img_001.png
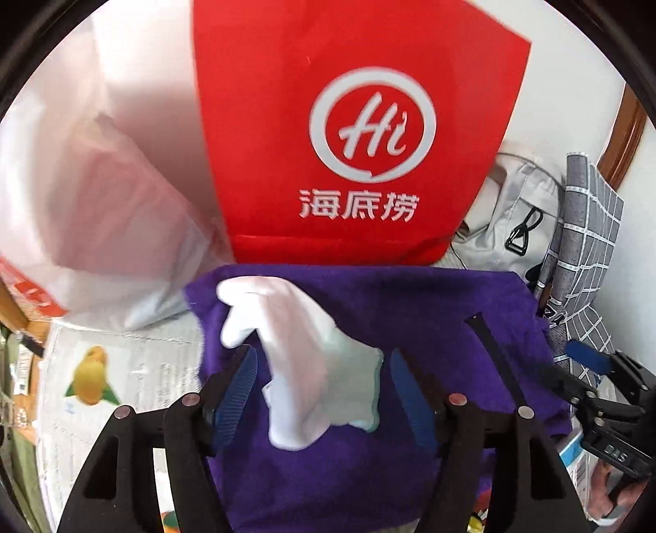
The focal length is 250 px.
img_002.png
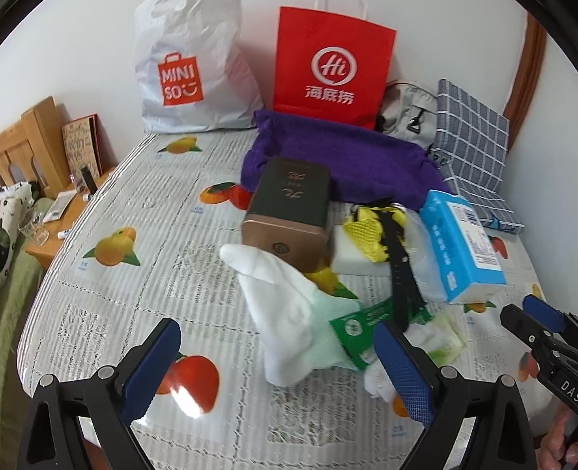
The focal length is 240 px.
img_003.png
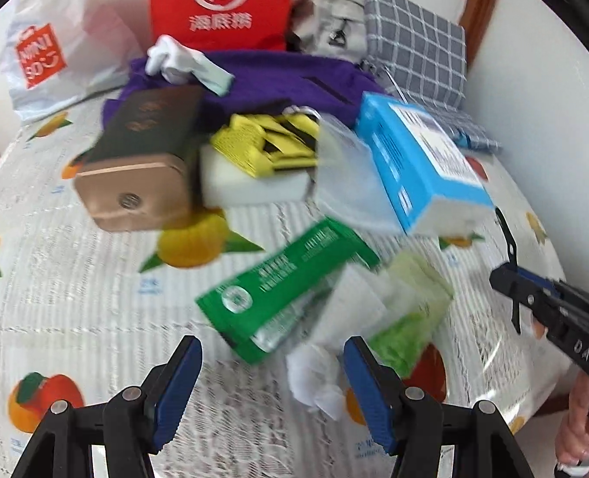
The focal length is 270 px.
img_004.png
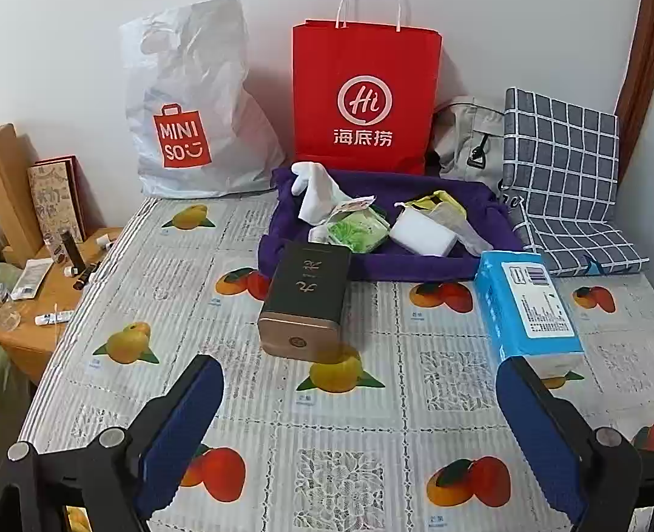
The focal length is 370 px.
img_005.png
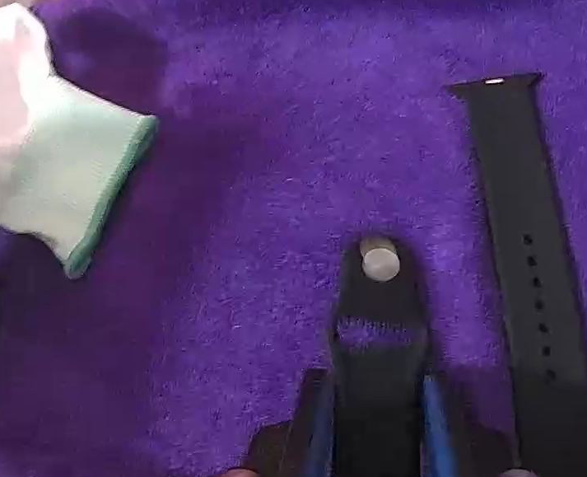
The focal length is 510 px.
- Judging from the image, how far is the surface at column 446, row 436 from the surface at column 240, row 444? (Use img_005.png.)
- About 7.5 cm.
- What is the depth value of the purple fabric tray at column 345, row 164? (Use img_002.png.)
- About 41.2 cm.
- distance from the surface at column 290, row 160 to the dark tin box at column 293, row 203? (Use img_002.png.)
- About 8.1 cm.
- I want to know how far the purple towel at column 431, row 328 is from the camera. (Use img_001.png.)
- About 23.2 cm.
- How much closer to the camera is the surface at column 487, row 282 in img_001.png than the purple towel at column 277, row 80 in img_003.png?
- 11.3 cm.
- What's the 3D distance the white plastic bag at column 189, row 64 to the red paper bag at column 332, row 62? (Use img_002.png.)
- About 26.2 cm.
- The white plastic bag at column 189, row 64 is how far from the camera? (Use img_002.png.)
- About 30.6 cm.
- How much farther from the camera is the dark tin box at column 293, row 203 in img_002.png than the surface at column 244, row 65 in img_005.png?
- 3.8 cm.
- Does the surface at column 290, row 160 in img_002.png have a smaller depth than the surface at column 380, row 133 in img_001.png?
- No.
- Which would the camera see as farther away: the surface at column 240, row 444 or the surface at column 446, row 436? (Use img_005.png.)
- The surface at column 240, row 444.
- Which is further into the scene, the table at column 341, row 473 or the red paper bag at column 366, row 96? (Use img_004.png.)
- The red paper bag.
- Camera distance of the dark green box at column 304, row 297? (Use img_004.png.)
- About 37.1 cm.
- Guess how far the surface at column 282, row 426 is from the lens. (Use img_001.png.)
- About 12.0 cm.
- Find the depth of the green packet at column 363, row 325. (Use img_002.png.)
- About 21.4 cm.
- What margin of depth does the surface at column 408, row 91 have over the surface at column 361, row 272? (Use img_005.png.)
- About 2.3 cm.
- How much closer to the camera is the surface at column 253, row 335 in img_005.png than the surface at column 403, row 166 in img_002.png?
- 29.4 cm.
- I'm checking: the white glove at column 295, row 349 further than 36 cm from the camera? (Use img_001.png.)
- No.
